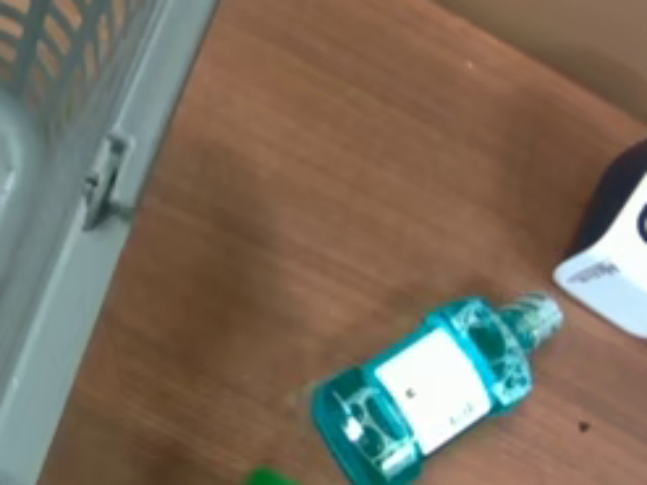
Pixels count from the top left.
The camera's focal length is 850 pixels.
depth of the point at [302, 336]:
55.2 centimeters
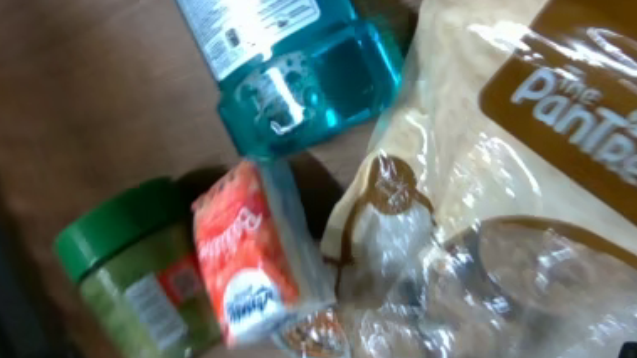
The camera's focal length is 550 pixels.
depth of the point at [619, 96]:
15.0 centimeters
